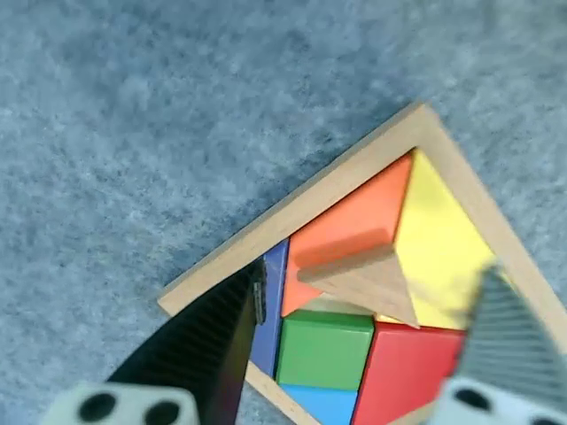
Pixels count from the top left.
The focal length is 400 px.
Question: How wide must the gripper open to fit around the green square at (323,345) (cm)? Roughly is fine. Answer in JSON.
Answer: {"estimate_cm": 3}

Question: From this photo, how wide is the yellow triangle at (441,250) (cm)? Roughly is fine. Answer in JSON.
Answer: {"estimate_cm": 3}

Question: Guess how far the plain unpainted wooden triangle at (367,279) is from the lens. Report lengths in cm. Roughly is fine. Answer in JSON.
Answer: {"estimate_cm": 14}

